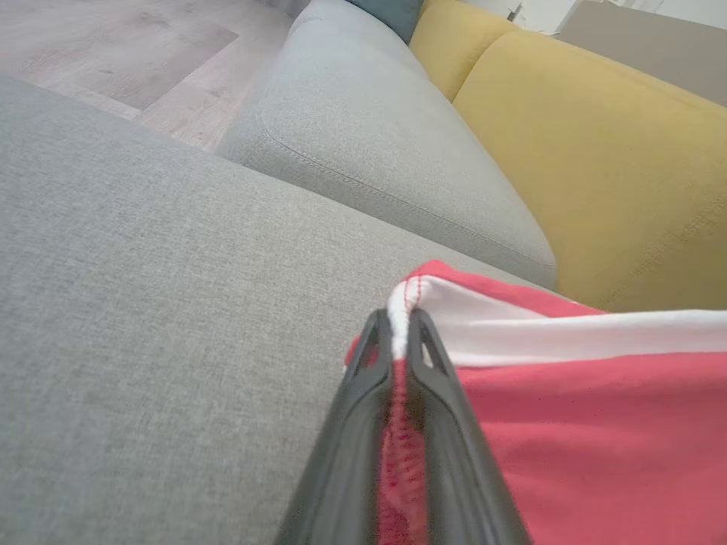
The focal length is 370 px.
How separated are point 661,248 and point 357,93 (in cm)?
55.7

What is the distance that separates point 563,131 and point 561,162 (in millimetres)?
84

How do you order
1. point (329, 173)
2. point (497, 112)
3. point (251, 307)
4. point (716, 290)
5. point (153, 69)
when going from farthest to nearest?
point (153, 69) > point (497, 112) > point (716, 290) > point (329, 173) > point (251, 307)

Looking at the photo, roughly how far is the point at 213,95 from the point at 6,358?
1362 millimetres

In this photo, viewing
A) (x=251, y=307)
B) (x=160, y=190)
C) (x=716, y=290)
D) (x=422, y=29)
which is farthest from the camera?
(x=422, y=29)

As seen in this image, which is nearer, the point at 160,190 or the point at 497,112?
the point at 160,190

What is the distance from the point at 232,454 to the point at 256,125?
1.439ft

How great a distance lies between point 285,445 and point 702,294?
72.3cm

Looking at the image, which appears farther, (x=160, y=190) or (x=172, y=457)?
(x=160, y=190)

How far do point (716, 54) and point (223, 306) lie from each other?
1268 mm

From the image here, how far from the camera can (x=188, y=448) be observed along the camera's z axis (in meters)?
0.127

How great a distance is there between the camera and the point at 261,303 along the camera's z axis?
18.9 centimetres

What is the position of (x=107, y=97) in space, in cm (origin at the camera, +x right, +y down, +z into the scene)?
(-64.1, -44.0, 98.0)

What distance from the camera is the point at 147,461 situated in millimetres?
119

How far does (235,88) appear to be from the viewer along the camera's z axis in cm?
140.9

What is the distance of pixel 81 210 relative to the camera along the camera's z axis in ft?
0.619

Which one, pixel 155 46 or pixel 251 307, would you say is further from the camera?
pixel 155 46

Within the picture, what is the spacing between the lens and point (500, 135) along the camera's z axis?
101.6 centimetres

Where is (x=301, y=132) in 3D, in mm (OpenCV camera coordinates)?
(-77, -176, 479)

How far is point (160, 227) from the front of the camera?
0.202 m

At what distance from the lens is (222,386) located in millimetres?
148

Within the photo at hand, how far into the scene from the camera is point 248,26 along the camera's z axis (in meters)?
2.177

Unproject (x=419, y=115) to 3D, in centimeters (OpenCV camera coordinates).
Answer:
(10.8, -30.3, 71.9)
